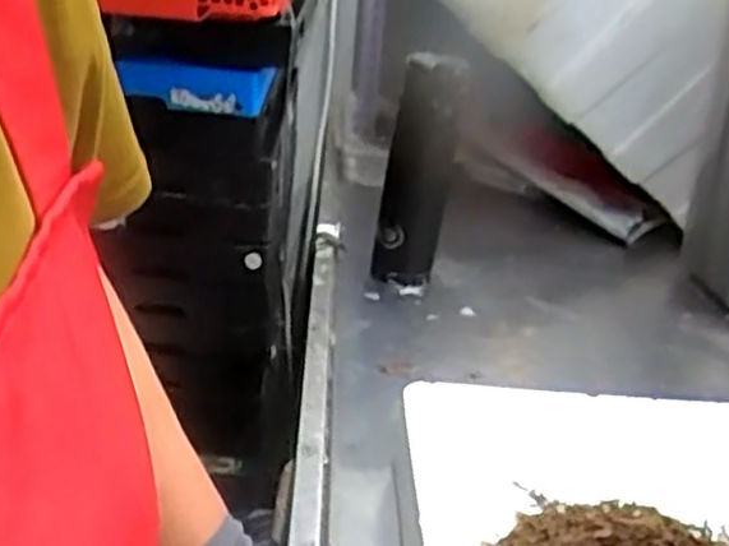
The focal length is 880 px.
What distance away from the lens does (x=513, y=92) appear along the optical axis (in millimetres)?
1393

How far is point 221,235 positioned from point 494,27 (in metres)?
0.43

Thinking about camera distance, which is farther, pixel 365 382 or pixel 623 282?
pixel 623 282

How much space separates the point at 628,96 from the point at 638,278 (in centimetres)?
23.7

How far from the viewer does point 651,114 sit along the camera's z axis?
1.02 m

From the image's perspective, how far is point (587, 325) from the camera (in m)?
0.97

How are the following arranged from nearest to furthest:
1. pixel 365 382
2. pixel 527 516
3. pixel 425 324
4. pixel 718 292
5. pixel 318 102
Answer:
pixel 527 516 < pixel 365 382 < pixel 425 324 < pixel 718 292 < pixel 318 102

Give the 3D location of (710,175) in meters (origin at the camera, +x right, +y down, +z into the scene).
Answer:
(0.393, -0.111, 0.998)

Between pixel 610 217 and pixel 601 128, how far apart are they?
19.4 cm

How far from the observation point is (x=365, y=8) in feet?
4.43

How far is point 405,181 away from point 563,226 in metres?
0.41

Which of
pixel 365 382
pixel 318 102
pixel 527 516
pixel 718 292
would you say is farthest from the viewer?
pixel 318 102

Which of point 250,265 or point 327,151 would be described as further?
point 327,151

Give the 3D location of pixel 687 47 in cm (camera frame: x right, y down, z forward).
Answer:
(35.6, -24.9, 96.9)

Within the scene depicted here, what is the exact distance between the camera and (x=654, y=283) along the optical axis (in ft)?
3.58

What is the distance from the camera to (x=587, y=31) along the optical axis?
1051mm

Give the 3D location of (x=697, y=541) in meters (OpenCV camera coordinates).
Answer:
(0.194, 0.157, 0.513)

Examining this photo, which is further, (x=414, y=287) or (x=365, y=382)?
(x=414, y=287)

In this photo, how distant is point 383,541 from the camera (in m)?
0.59

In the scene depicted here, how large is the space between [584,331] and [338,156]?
0.47 metres

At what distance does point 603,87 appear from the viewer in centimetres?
104.8

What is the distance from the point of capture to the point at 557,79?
108.5 centimetres

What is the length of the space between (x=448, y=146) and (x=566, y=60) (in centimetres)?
28.6
